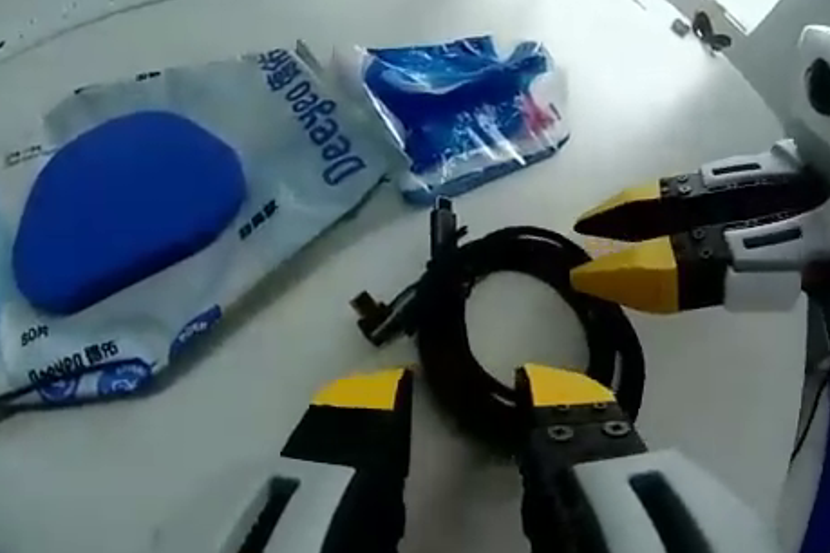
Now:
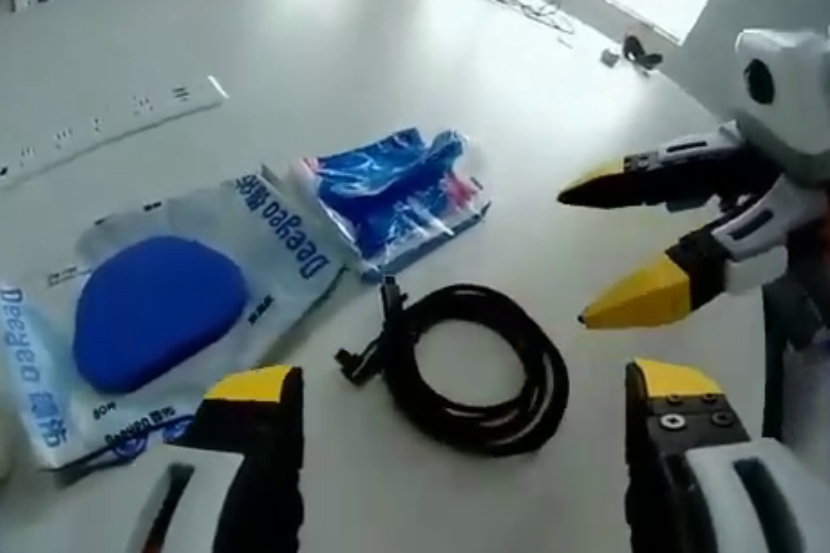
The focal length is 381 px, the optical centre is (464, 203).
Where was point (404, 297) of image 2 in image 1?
[461, 231]
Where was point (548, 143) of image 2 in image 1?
[625, 91]
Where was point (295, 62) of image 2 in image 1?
out of view
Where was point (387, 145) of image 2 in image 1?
[455, 49]
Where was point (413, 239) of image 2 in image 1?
[477, 159]
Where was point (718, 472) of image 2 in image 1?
on the gripper
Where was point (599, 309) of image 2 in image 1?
moved
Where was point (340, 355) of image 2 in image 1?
[361, 300]
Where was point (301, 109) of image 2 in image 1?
out of view
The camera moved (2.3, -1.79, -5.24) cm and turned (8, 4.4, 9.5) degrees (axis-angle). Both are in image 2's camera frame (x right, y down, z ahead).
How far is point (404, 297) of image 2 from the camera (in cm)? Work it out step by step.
Match in image 1: (461, 231)
Lens distortion: small
Corrected for the turn = (461, 231) rotated by (-8, -4.4, -9.5) degrees = (441, 288)
Parallax in x = 441 - 404 = 37 px
Pixels from centre = 441 - 464 = -23 px
Depth = (focal length × move right - pixels from centre × move ahead) / parallax = (381 × 2.3 - (-23) × (-5.24)) / 37 = (876.3 - 120.52) / 37 = 755.78 / 37 = 20.4 cm
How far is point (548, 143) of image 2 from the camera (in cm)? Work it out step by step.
Match in image 1: (625, 91)
Lens distortion: too large to triangulate
Depth by eye ≈ 44.0 cm
